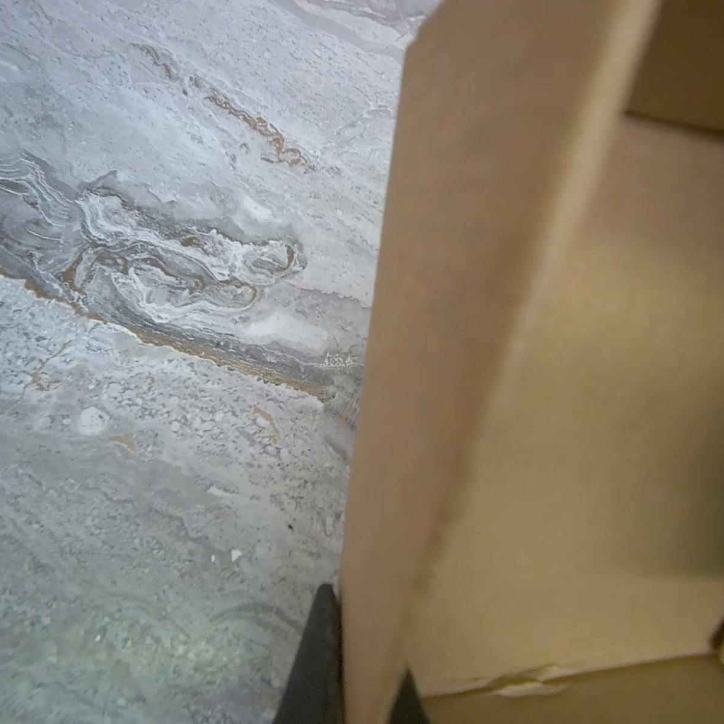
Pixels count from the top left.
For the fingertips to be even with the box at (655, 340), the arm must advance 50 millimetres.
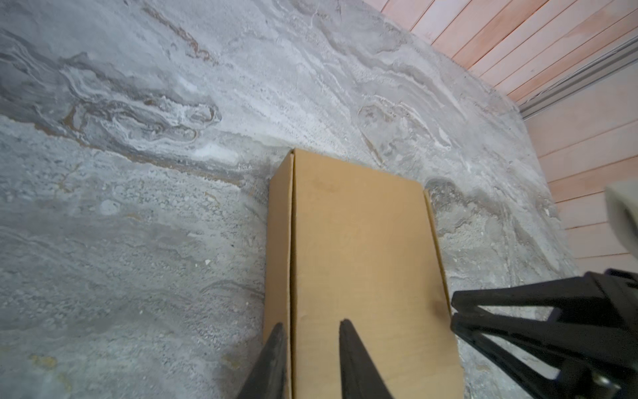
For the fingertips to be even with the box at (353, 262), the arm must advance 61 millimetres.
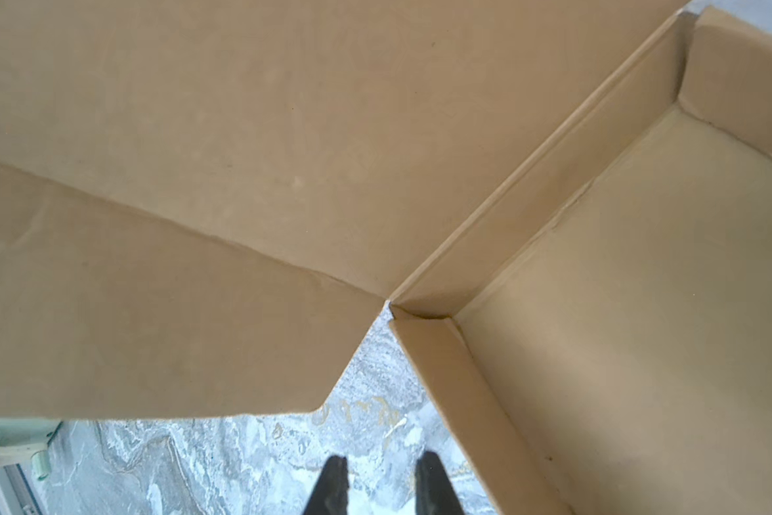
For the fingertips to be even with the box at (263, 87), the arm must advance 36 millimetres.
